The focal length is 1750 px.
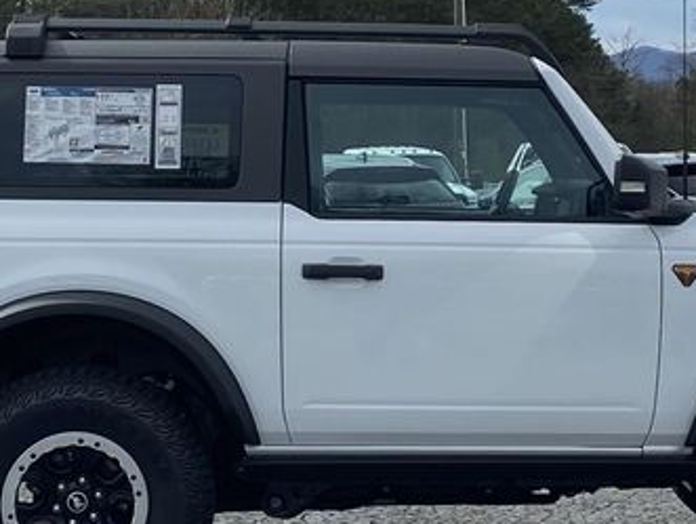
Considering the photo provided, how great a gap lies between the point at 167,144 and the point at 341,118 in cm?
60

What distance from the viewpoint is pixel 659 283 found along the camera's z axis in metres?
5.82

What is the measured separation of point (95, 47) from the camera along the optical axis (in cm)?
603

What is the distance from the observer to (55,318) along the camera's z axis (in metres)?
5.88

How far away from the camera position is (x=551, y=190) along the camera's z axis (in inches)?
234

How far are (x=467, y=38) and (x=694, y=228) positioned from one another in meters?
1.05

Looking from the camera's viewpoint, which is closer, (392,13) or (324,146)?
(324,146)

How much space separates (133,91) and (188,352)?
907 millimetres

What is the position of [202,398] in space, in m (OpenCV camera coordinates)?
(-0.50, 0.47, 6.02)

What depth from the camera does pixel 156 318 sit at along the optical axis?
227 inches

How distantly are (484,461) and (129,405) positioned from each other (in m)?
1.20

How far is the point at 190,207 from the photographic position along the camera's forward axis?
19.2 feet

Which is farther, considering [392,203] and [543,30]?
[543,30]

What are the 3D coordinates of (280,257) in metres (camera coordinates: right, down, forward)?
(-0.22, -0.01, 5.79)

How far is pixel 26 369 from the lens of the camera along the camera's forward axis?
614 centimetres

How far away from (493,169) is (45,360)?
5.53 ft

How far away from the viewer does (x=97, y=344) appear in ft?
19.9

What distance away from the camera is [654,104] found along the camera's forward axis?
3517cm

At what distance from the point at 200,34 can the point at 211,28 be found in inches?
11.5

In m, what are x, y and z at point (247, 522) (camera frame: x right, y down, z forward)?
(-0.45, 1.16, 7.78)

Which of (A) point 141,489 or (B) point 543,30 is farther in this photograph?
(B) point 543,30
